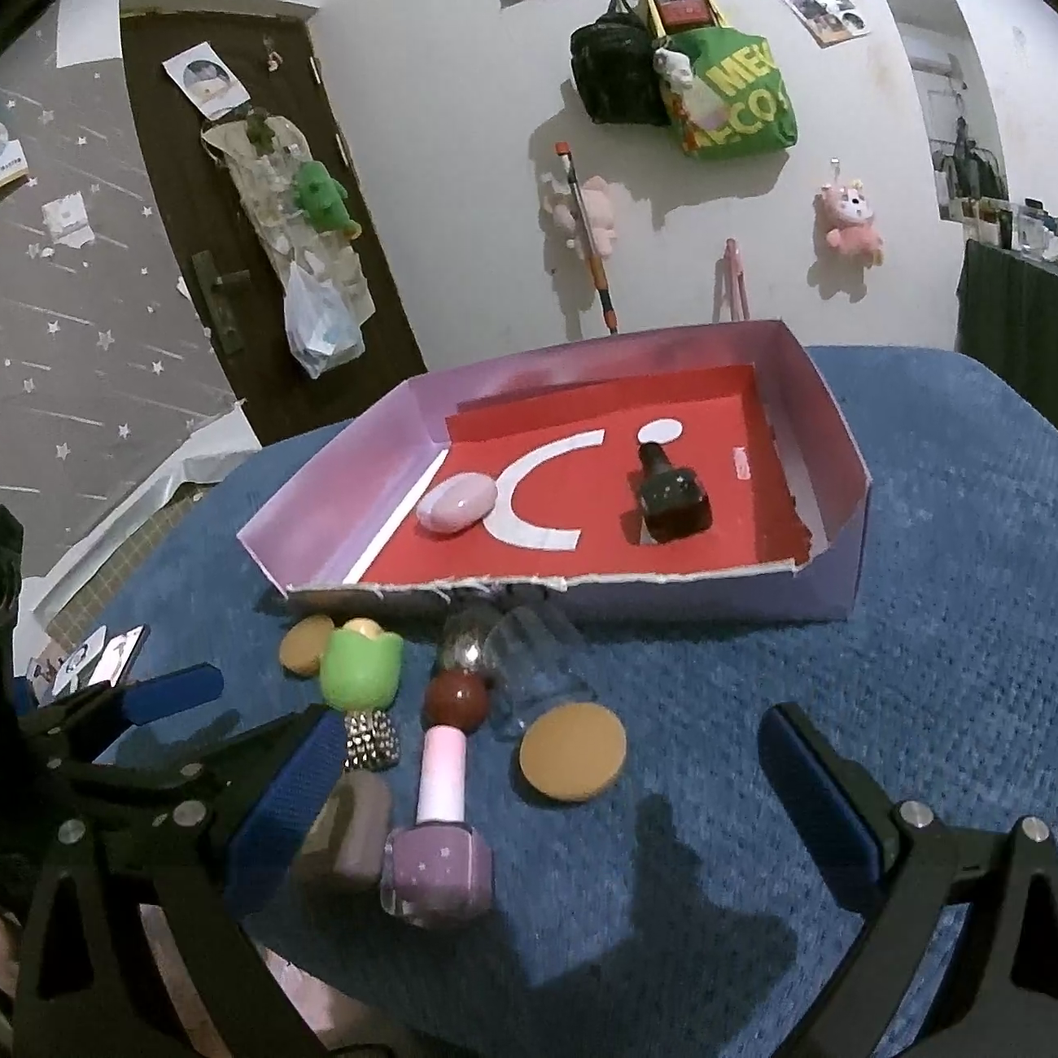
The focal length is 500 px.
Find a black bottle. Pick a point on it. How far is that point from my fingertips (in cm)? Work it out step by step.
Where the fingertips would meet: at (555, 702), depth ~ 12.9 cm
Black bottle: at (672, 501), depth ~ 24.4 cm
Ahead = object depth - fingertip depth = 24.4 - 12.9 = 11.5 cm
Right of the fingertips ~ 6.0 cm
Down from the fingertips ~ -6.8 cm
Total distance = sqrt(ahead**2 + right**2 + down**2) = sqrt(11.5**2 + 6.0**2 + (-6.8)**2) = 14.6 cm
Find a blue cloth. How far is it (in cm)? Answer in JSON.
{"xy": [957, 652], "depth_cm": 15.2}
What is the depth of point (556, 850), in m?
0.151
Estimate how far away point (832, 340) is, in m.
1.235
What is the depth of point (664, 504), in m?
0.245
